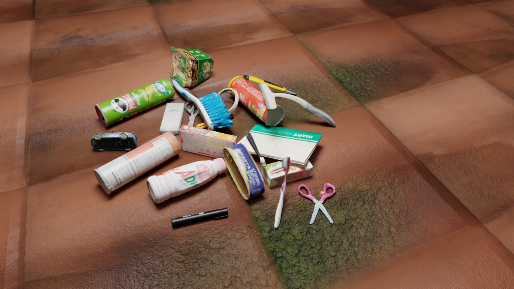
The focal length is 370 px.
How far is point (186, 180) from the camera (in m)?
0.889
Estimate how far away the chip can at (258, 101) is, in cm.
113.7
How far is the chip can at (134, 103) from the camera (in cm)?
113.5
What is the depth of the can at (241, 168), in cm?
92.6
